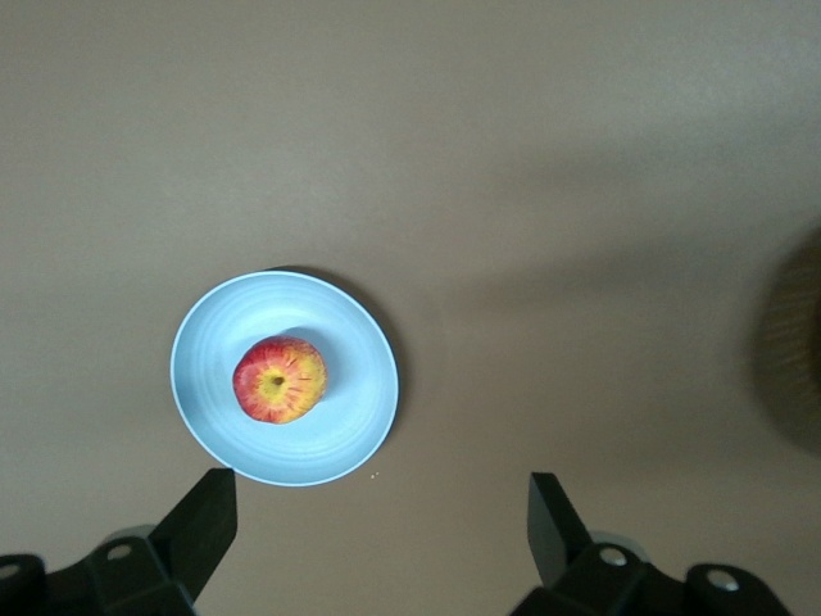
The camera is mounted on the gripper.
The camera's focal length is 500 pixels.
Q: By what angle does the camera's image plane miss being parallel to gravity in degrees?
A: 76 deg.
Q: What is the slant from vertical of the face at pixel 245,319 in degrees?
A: 80 deg.
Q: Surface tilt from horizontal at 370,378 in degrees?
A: 14 deg.
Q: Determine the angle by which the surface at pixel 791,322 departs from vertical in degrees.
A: 90 deg.
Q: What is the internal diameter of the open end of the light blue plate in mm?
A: 190 millimetres.
